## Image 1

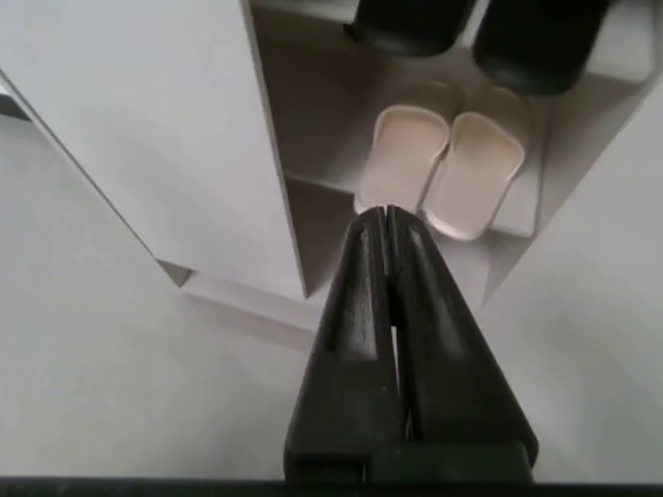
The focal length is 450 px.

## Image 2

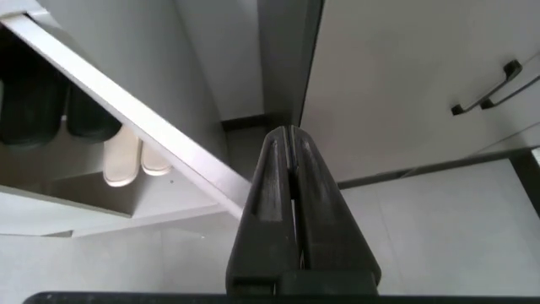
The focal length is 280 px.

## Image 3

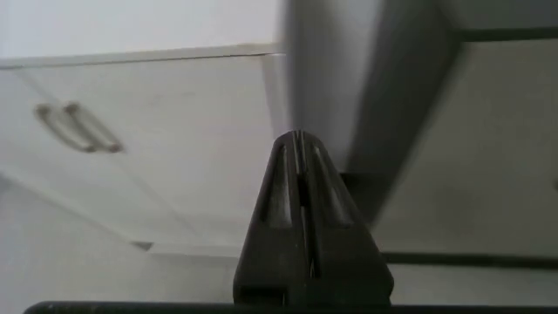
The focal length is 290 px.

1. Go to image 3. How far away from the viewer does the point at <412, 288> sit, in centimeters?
85.1 cm
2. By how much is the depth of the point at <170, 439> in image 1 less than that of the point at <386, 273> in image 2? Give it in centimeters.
12.0 cm
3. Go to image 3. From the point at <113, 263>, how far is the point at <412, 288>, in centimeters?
101.2 cm
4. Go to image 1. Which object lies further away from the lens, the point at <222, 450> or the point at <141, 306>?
the point at <141, 306>
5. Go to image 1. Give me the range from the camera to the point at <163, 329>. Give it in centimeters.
87.3 cm
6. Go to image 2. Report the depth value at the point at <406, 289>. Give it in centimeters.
89.5 cm
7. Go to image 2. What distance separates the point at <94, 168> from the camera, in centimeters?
61.8 cm
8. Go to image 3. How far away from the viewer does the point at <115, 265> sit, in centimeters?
102.3 cm
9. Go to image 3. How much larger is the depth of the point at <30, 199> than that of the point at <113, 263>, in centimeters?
15.6 cm
